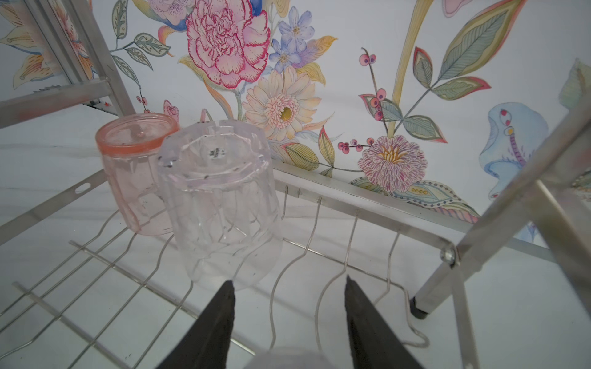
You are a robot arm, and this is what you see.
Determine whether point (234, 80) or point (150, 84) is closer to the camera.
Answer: point (234, 80)
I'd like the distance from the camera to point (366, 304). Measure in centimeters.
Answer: 7.6
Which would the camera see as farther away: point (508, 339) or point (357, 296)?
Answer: point (508, 339)
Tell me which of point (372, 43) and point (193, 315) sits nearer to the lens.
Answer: point (193, 315)
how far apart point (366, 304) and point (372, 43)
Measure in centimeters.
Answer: 27.1
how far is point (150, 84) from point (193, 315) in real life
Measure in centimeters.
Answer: 44.8
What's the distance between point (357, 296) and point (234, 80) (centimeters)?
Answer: 35.4
